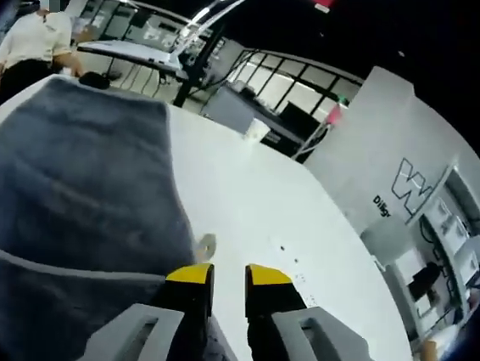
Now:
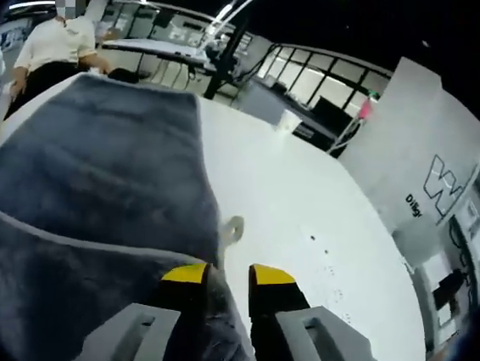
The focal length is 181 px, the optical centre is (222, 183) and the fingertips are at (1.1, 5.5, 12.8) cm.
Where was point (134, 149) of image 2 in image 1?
[106, 165]
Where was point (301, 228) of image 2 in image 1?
[271, 239]
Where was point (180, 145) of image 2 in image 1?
[150, 160]
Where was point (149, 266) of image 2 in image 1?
[131, 290]
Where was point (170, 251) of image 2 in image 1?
[149, 274]
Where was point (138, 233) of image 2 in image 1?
[116, 257]
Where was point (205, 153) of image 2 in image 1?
[175, 168]
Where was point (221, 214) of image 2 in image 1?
[193, 233]
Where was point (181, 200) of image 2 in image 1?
[156, 220]
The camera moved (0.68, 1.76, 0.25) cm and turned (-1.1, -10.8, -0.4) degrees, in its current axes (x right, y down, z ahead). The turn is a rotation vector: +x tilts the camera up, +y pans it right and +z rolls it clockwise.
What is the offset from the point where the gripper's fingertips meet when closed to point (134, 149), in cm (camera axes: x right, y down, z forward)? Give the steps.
Same point in image 1: (106, 165)
Lens distortion: too large to triangulate
Depth ~ 21.8 cm
Right of the camera ~ -11.7 cm
Down from the camera ~ -4.6 cm
Offset = (right, down, depth) - fingertips = (-11.7, -4.6, 21.8) - (1.1, 5.5, 12.8) = (-12.8, -10.1, 9.0) cm
Between the fingers? no
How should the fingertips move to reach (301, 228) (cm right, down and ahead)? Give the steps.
Same point in image 1: (271, 239)
Lens distortion: small
With the camera's turn undone = (271, 239) rotated by (1.1, 10.8, 0.4) degrees = (309, 240)
Disparity in y = 240 - 228 = 12 px
Pixels from centre = 240 - 183 = 57 px
Depth = (focal length * move down - pixels from centre * move ahead) / disparity = (181 * 1.76 - 57 * 0.25) / 12 = (318.56 - 14.25) / 12 = 304.31 / 12 = 25.4 cm
Right of the camera ~ 12.2 cm
Down from the camera ~ 6.9 cm
Offset = (right, down, depth) - fingertips = (12.2, 6.9, 25.4) - (1.1, 5.5, 12.8) = (11.1, 1.4, 12.6) cm
Between the fingers? no
